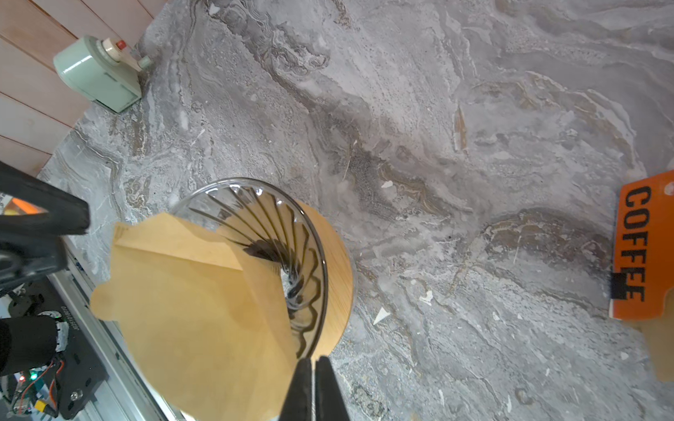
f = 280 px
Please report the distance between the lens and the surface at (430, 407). Around 26.4 centimeters.
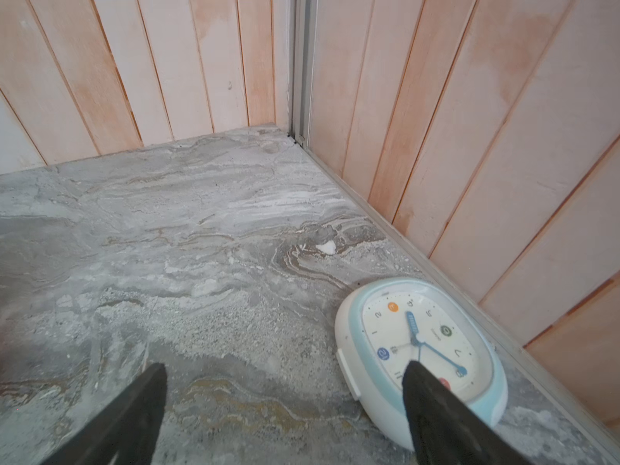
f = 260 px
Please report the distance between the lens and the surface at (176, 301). Around 22.4 centimeters.
